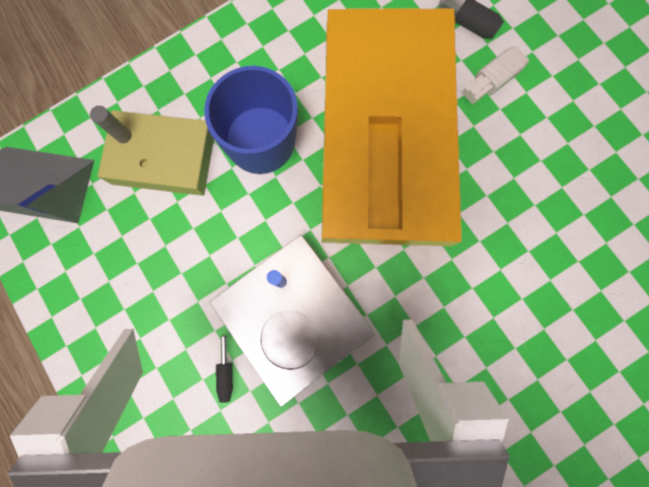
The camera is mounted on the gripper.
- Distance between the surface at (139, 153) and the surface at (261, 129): 8.3 cm
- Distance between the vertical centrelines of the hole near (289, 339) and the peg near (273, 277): 3.5 cm
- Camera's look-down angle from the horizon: 81°
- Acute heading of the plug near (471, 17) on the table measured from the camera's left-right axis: 35°
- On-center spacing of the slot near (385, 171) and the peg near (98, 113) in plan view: 17.6 cm
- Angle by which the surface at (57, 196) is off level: 90°
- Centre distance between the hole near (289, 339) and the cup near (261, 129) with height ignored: 13.7 cm
